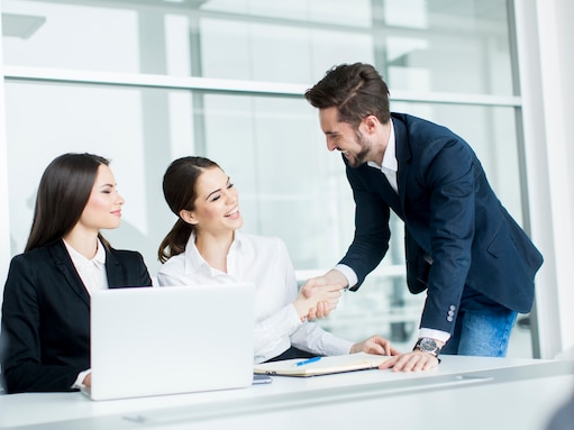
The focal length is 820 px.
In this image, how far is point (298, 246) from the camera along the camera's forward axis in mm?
4405

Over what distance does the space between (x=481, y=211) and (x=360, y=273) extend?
0.50 meters

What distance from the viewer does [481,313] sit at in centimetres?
300

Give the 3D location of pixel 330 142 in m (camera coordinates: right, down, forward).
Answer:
(0.16, -0.26, 2.98)

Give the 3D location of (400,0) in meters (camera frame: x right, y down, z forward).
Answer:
(0.69, -1.30, 4.97)

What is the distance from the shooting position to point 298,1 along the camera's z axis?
15.1ft

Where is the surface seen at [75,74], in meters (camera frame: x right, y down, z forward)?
(-1.00, -0.66, 3.92)

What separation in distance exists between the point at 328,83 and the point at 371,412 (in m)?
1.64

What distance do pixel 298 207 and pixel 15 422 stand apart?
2.87 meters

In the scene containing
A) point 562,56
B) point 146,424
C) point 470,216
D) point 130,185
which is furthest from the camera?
point 562,56

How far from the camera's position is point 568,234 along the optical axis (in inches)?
208

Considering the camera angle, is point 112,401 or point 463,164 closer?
point 112,401

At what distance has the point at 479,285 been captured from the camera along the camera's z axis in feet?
9.67

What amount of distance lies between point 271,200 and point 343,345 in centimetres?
163

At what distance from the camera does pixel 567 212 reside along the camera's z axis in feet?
17.3

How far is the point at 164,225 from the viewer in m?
4.03

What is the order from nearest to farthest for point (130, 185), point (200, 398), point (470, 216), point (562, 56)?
1. point (200, 398)
2. point (470, 216)
3. point (130, 185)
4. point (562, 56)

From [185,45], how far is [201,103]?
0.31 meters

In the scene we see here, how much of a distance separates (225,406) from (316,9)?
11.1 feet

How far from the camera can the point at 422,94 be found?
4.89 m

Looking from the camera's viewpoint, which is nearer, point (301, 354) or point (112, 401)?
point (112, 401)

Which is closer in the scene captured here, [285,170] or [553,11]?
[285,170]

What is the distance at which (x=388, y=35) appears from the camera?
488cm
